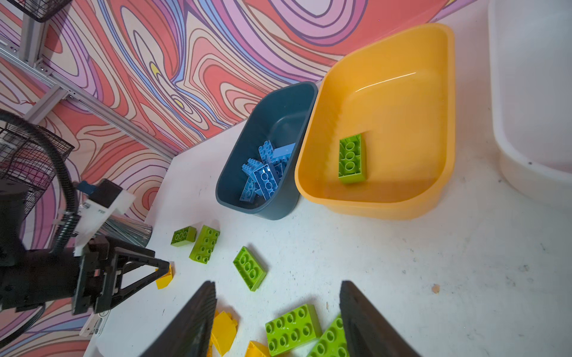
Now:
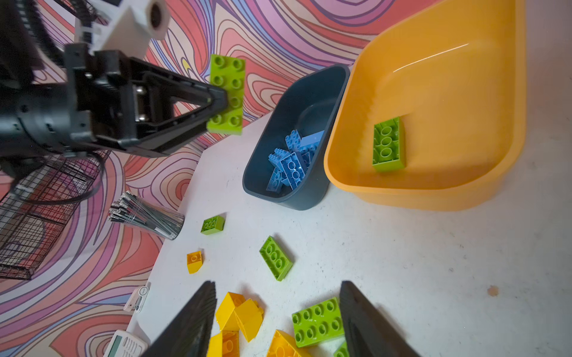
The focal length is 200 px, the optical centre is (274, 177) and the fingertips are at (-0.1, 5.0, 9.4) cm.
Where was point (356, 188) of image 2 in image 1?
[324, 200]
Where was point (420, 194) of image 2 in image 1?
[379, 205]
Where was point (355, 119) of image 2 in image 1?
[323, 133]
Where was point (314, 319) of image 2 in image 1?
[287, 327]
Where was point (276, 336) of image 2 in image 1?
[250, 347]
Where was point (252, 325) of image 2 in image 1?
[226, 338]
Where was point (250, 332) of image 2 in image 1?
[224, 345]
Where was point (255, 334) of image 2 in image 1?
[229, 347]
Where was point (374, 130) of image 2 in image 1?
[340, 145]
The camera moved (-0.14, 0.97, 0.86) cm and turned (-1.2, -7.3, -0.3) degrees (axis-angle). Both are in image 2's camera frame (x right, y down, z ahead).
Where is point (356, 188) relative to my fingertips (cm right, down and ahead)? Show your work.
Same point in image 1: (324, 200)
Lens distortion: small, but non-square pixels can throw off triangulation
Depth by eye ≈ 20.8 cm
Right of the camera = (x − centre x) × depth ÷ focal length = (356 − 274) × 20.8 ÷ 200 = 8.5 cm
Down from the camera = (y − centre y) × depth ÷ focal length = (188 − 177) × 20.8 ÷ 200 = 1.1 cm
From the fingertips = (right, down, depth) − fingertips = (8.5, 1.1, 20.8) − (-0.1, 5.0, 9.4) = (8.6, -3.9, 11.4) cm
Would the fingertips close on that exact spot? no
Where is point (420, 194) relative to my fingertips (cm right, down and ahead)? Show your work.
Same point in image 1: (379, 205)
Lens distortion: small
With the camera's turn undone = (379, 205) rotated by (1.2, 7.3, 0.3) degrees = (414, 203)
Parallax in y = 203 − 194 = 9 px, too small to triangulate
Depth by eye ≈ 16.5 cm
Right of the camera = (x − centre x) × depth ÷ focal length = (420 − 274) × 16.5 ÷ 200 = 12.0 cm
Down from the camera = (y − centre y) × depth ÷ focal length = (194 − 177) × 16.5 ÷ 200 = 1.4 cm
From the fingertips = (right, down, depth) − fingertips = (12.0, 1.4, 16.5) − (-0.1, 5.0, 9.4) = (12.1, -3.6, 7.1) cm
Would the fingertips close on that exact spot? no
